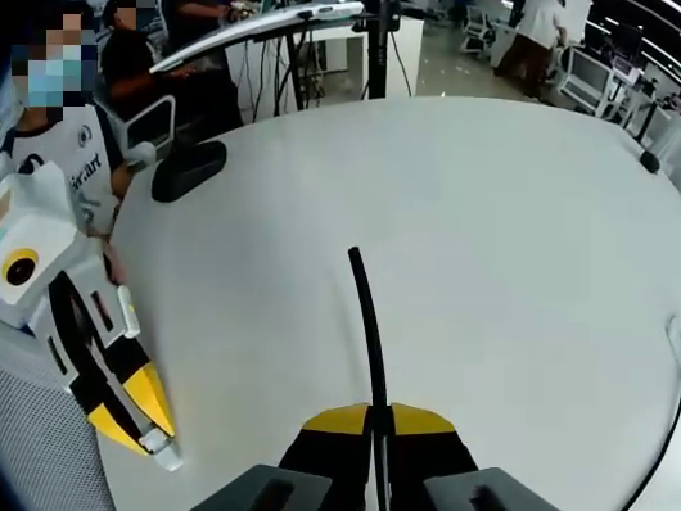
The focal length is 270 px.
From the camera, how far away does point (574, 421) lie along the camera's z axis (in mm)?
110

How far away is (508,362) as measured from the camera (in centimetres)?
14.4

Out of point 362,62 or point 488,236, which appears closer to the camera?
point 488,236

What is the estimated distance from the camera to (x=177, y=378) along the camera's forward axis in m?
0.155

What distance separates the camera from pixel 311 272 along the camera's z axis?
0.194m

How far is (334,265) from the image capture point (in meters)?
0.196

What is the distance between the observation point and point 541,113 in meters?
0.355

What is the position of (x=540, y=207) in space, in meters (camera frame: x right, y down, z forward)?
(0.200, -0.053, 0.219)

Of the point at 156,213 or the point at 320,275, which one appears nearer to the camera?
the point at 320,275

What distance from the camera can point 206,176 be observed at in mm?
261

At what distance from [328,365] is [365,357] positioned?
0.023 m

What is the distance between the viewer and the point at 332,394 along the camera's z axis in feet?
0.479

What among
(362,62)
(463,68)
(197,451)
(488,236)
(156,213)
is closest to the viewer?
(197,451)

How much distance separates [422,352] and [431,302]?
0.036 metres

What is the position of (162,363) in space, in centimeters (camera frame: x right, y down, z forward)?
(-13.6, 7.7, 16.0)

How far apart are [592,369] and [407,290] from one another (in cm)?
16.8

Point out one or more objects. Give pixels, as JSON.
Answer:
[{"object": "cable", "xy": [369, 319]}]

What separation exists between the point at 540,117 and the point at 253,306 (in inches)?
20.81
